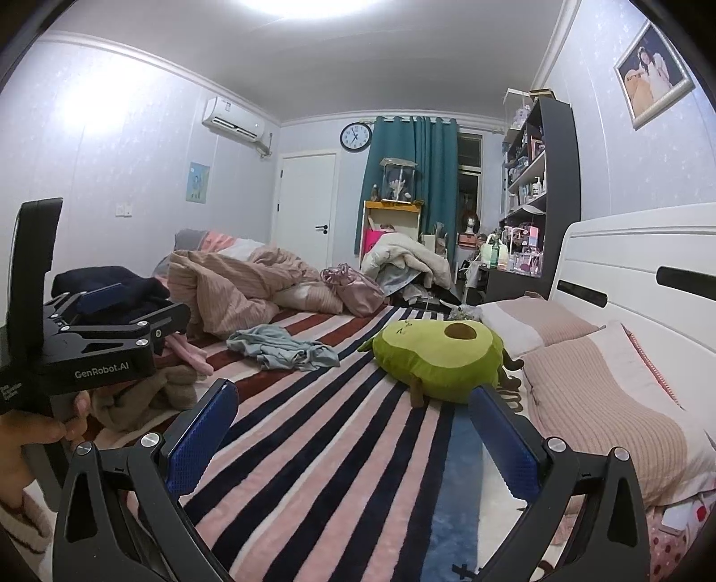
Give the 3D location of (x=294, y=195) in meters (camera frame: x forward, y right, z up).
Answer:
(3.537, -0.784, 1.493)

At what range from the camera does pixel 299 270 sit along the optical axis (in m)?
1.247

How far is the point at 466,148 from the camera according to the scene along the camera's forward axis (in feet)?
9.077

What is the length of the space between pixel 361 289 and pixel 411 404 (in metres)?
0.718

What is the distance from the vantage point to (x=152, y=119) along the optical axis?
157.6cm

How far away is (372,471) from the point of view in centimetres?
38.3

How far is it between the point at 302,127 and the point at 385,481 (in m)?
4.115

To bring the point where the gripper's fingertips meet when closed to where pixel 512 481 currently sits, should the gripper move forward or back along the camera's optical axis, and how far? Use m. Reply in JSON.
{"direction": "back", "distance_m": 0.057}

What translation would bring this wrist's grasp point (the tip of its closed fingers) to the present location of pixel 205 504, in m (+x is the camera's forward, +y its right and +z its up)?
(0.123, -0.193, -0.225)

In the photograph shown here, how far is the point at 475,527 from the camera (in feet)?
0.842

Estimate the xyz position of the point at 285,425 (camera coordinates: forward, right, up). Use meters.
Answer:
(0.477, -0.125, -0.229)

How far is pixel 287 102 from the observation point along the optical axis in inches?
109.55

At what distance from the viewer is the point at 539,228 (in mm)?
1816

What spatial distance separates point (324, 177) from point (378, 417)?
341.8 centimetres

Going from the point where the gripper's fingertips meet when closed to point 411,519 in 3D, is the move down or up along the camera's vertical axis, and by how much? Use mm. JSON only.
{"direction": "down", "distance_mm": 253}

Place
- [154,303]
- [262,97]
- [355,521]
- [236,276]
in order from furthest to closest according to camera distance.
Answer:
1. [262,97]
2. [236,276]
3. [154,303]
4. [355,521]

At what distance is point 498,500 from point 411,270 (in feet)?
5.935

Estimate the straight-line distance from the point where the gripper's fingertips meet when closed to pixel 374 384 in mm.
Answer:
586

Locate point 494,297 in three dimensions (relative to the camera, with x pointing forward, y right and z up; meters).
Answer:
(1.484, 0.844, 0.042)

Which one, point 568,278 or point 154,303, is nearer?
point 154,303

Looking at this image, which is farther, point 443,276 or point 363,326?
point 443,276

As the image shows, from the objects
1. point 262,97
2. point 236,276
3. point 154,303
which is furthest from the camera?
point 262,97

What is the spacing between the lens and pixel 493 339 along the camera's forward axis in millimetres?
629

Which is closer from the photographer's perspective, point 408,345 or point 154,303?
point 154,303

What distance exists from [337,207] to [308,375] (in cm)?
301.5

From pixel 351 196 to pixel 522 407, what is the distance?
319.2 centimetres

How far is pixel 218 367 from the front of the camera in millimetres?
646
